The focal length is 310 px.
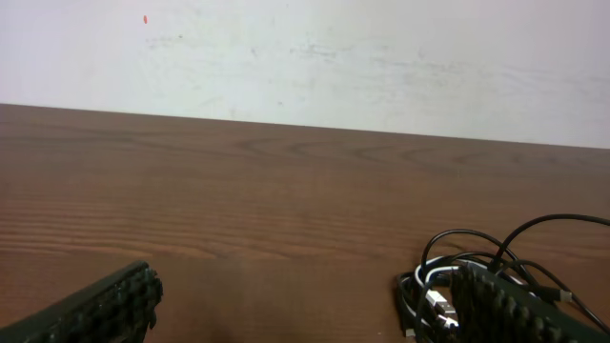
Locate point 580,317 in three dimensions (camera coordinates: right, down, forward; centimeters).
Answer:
(26.8, 14.3, 30.0)

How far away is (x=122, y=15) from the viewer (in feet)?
1.633

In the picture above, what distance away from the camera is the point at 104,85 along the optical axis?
54.9 centimetres

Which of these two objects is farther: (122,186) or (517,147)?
(517,147)

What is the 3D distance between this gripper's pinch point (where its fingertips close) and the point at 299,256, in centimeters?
24.0

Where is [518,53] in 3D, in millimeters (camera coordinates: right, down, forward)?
(408, -229, 593)

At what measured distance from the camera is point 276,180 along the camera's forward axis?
17.59 inches

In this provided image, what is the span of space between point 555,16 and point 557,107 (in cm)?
19.5

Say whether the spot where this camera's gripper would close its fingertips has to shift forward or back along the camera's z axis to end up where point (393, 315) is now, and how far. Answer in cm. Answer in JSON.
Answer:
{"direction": "forward", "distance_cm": 18.4}

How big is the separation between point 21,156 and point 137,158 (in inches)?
5.86

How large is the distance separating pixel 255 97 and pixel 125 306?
538mm

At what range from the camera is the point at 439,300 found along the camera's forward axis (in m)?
0.264

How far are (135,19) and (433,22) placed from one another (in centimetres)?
50.9

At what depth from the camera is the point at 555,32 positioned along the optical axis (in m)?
0.579

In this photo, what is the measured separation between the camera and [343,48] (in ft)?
1.828

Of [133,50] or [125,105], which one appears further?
[125,105]

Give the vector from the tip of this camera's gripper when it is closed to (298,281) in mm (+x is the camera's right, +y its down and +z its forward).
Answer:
(-7, 73, 205)

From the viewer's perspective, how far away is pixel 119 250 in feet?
1.009

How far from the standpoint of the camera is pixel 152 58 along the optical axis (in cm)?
53.5

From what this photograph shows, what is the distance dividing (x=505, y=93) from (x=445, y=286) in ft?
1.654

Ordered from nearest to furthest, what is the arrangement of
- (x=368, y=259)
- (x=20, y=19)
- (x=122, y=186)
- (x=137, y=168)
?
(x=368, y=259) < (x=122, y=186) < (x=137, y=168) < (x=20, y=19)

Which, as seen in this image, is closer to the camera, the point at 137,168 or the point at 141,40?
the point at 137,168

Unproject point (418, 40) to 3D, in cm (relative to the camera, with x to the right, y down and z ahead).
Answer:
(20.4, -24.1, 56.3)

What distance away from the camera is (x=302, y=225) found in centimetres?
37.0

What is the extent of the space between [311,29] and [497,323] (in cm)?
54.2

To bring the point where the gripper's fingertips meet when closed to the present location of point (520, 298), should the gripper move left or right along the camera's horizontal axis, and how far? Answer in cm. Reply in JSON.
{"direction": "right", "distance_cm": 5.1}

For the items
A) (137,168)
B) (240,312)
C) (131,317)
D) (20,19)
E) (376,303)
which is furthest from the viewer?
(20,19)
